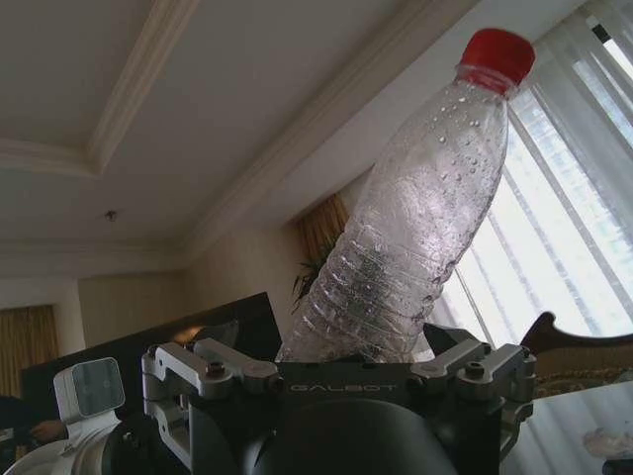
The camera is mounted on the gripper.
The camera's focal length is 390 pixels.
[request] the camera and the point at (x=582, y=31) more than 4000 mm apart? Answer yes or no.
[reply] no
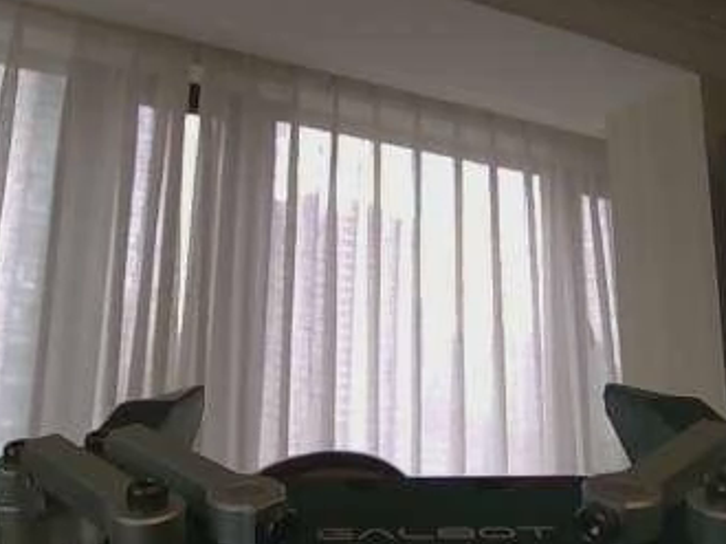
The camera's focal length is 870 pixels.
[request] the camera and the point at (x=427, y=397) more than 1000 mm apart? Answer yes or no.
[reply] yes
